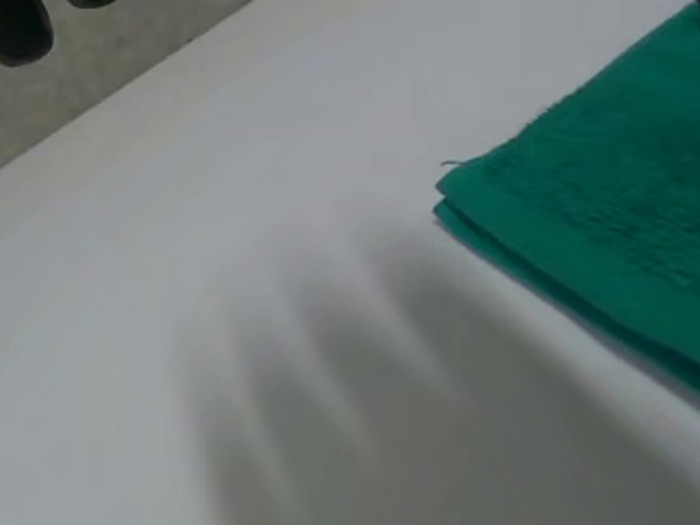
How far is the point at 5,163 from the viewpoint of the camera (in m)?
0.667

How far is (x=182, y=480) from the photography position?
0.818 feet

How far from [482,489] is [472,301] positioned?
2.59 inches

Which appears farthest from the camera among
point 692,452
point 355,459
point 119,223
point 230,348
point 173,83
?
point 173,83

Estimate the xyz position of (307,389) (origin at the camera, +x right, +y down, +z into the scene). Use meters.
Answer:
(-0.012, 0.038, 0.251)

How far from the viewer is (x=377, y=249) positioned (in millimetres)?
289

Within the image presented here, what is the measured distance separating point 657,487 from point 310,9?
18.04 inches

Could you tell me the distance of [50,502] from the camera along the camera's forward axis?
0.908 feet

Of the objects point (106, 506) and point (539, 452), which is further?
point (106, 506)

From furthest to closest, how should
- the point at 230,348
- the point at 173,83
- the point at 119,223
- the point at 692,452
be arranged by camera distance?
the point at 173,83, the point at 119,223, the point at 230,348, the point at 692,452

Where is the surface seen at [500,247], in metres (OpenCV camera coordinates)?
(0.045, -0.005, 0.255)

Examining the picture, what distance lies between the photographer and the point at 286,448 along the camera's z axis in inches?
9.30

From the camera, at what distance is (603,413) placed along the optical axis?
190 mm

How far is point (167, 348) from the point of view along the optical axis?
0.312 m

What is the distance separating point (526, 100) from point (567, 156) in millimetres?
53

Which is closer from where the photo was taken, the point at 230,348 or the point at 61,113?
the point at 230,348

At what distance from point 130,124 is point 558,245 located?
401mm

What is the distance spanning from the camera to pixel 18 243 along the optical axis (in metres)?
0.497

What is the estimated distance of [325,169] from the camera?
358 millimetres

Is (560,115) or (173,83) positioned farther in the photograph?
(173,83)

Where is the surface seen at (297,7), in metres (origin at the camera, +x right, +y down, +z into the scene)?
(-0.037, -0.176, 0.582)

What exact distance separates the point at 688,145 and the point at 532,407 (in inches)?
3.99

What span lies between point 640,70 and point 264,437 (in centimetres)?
17.6
